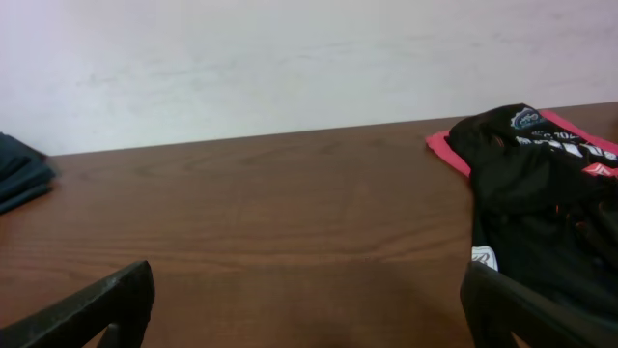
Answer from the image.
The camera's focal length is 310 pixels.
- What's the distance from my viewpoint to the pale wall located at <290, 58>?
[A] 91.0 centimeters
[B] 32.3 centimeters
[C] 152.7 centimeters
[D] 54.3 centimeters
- [D]
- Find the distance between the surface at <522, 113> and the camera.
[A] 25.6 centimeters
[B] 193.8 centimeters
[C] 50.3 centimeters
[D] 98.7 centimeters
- [C]
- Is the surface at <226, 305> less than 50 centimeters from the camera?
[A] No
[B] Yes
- [B]
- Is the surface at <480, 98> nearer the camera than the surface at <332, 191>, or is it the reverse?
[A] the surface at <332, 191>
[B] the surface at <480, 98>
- [A]
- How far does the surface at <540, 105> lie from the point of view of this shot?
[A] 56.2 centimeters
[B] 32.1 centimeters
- [A]
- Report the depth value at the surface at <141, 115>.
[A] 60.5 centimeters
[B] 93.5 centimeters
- [A]
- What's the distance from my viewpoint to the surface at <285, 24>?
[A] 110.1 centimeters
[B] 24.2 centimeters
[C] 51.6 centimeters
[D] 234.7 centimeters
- [C]
